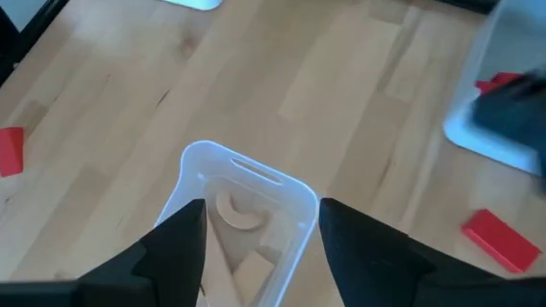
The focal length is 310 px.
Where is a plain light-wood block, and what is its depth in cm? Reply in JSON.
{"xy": [254, 269], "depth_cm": 32.3}
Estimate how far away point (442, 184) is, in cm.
34.6
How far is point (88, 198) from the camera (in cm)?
38.1
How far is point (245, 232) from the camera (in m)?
0.35
